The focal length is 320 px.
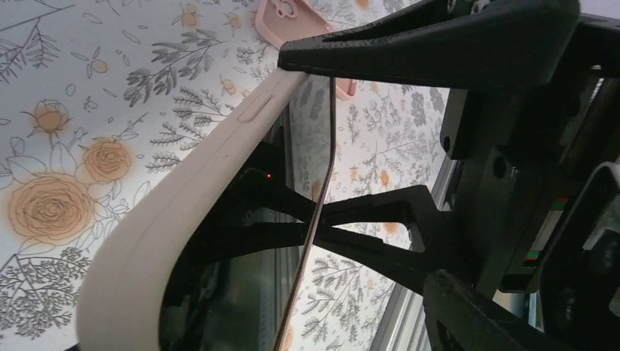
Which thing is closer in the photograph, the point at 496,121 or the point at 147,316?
the point at 147,316

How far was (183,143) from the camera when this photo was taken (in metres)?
0.25

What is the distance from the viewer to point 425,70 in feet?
0.29

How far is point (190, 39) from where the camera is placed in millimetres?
264

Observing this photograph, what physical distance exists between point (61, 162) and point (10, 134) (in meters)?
0.03

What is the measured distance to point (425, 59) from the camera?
0.09 metres

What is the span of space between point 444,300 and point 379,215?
0.10 m

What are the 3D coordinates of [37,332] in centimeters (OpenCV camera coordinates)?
(-15.0, 8.6, 17.2)

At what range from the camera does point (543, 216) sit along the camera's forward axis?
10.5 cm

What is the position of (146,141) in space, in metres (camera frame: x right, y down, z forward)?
(-0.119, -0.024, 0.227)

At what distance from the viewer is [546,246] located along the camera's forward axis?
0.11 m

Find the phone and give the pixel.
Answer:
(248, 241)

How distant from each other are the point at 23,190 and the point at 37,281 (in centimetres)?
5.2

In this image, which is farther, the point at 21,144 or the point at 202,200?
the point at 21,144

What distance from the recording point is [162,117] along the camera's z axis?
0.24m

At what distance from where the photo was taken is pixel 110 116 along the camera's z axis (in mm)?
213

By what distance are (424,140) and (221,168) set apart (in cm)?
52.2

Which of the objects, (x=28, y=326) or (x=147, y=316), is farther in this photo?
(x=28, y=326)
